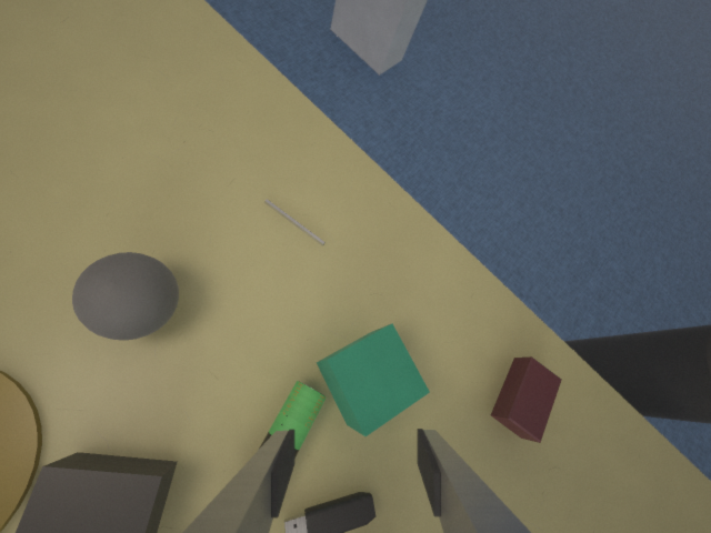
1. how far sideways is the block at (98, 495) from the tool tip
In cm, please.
Left 11.7cm
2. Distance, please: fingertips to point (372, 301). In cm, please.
11.3cm
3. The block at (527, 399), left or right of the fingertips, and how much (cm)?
Right 11.8cm
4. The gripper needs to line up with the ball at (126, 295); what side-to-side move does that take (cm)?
Left 11.3cm
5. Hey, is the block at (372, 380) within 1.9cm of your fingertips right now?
No
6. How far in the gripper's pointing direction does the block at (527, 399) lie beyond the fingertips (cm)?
8.4cm
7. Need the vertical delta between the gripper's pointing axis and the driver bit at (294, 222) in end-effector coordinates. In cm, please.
Up 11.1cm
